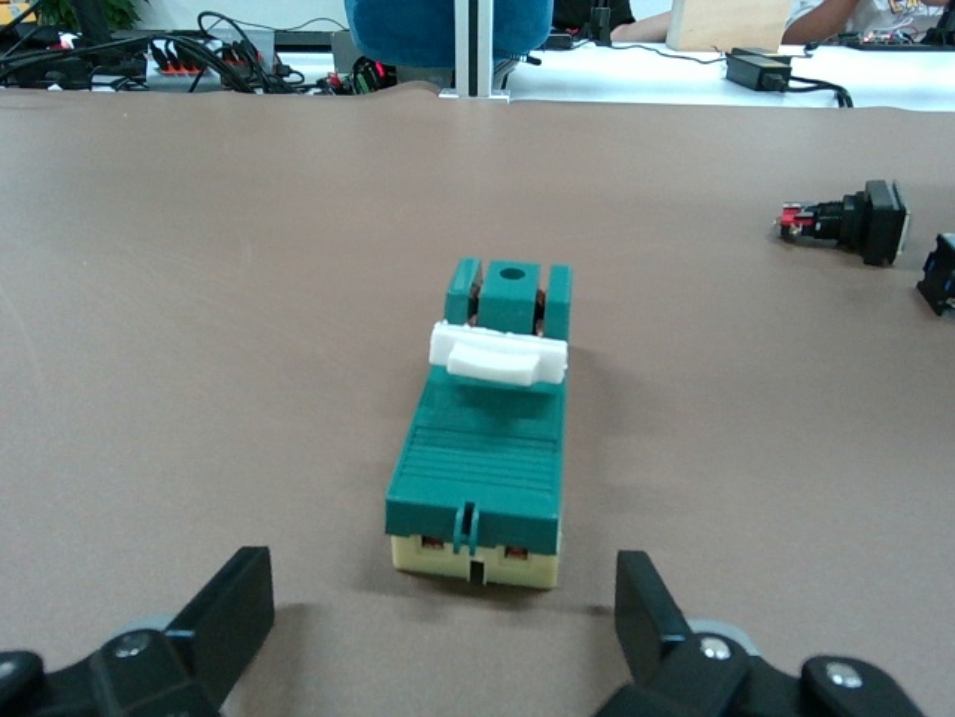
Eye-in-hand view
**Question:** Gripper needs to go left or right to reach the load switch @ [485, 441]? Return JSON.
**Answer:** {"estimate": "right"}

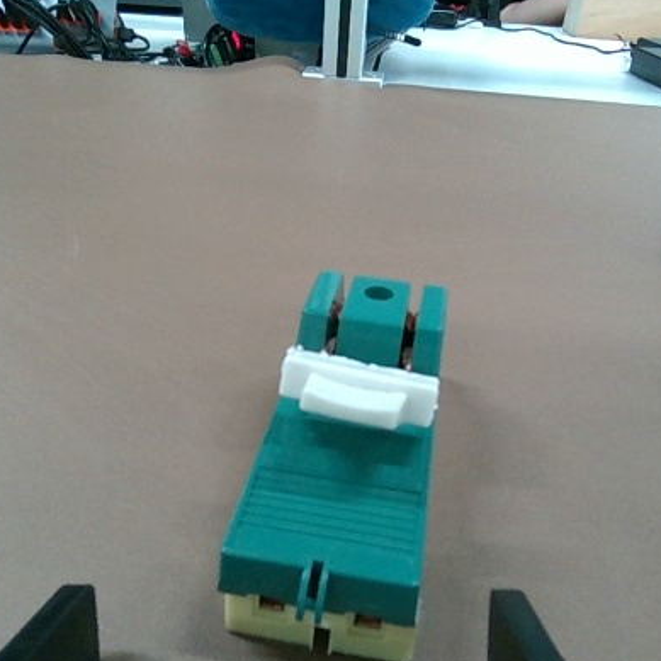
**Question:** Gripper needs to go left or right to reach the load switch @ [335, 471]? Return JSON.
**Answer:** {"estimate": "right"}

